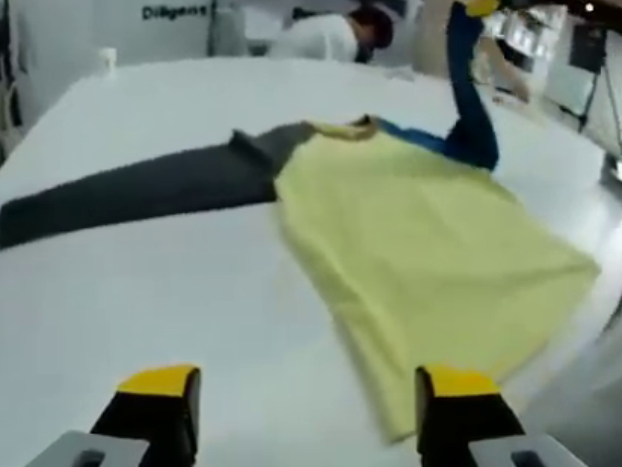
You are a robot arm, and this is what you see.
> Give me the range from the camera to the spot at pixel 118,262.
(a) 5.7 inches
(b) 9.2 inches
(b) 9.2 inches
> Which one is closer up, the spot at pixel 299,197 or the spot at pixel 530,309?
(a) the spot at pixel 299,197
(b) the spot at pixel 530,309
(b) the spot at pixel 530,309
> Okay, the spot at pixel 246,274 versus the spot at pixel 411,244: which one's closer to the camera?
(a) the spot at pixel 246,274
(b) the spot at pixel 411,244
(a) the spot at pixel 246,274
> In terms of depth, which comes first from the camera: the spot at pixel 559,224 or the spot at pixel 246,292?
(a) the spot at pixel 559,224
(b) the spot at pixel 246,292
(b) the spot at pixel 246,292
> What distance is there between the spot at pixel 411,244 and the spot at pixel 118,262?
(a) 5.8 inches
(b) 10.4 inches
(b) 10.4 inches
